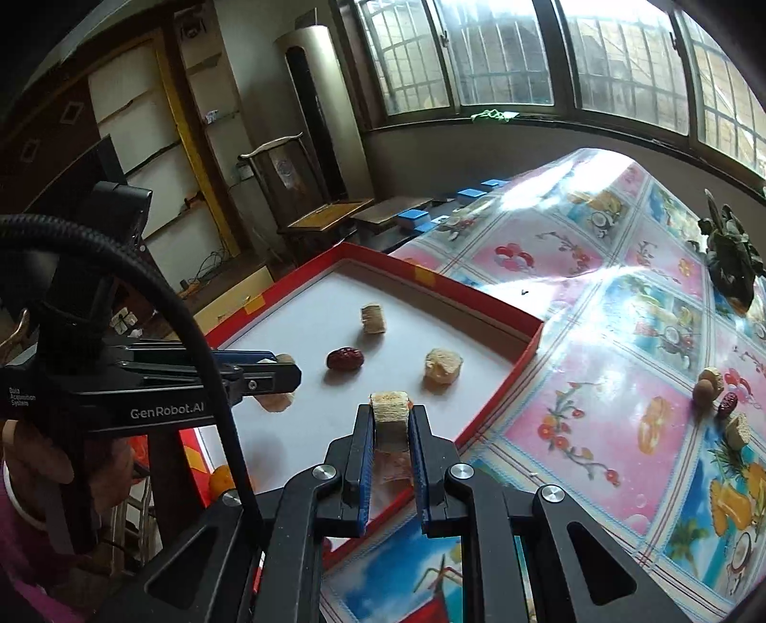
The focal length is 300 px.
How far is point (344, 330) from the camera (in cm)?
27.9
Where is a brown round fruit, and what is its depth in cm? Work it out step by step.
Location: (344, 360)
Edge pixels: (326, 359), (364, 359)
Size in pixels = 364 − 326 = 38 px
Physical size ≈ 3.0 cm
Distance = focal length × physical size / size in pixels = 300 × 3.0 / 38 = 23.7 cm
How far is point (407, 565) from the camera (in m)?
0.133
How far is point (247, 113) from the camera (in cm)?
129.0
